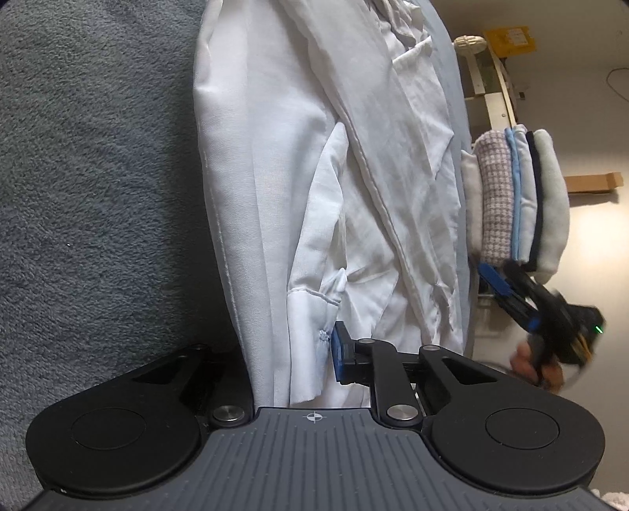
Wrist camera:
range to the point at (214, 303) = 11.2 cm
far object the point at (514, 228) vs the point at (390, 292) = the point at (514, 228)
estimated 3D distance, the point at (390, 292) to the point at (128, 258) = 18.3 cm
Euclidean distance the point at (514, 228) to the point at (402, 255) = 36.8 cm
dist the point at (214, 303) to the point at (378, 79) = 22.1 cm
